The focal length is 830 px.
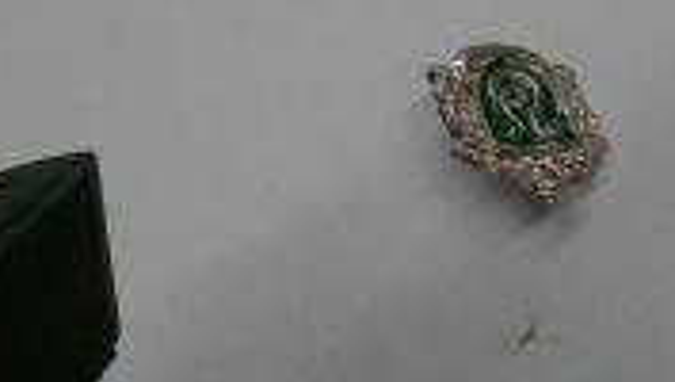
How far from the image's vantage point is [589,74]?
0.176m

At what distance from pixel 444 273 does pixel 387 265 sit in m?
0.012

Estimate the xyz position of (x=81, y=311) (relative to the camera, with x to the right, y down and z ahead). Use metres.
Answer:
(-0.027, 0.013, 0.094)

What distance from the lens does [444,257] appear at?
16.5 centimetres

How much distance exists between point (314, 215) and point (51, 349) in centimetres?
9.3

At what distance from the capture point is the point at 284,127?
190 mm

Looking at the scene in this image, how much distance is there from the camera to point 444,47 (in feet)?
0.620

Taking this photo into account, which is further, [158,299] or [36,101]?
[36,101]

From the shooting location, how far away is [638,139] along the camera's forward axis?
16.6 cm

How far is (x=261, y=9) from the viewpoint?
0.208 metres

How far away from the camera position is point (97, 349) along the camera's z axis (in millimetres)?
97

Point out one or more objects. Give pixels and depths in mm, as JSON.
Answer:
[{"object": "brooch", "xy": [516, 124], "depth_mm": 167}]

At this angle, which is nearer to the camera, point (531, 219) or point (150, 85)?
point (531, 219)

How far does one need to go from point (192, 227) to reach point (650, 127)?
0.327 ft

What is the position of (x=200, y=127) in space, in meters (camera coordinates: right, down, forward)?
(-0.031, -0.015, 0.196)

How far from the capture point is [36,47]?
219mm

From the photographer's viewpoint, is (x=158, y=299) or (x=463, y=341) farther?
(x=158, y=299)

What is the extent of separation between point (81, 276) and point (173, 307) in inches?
3.28
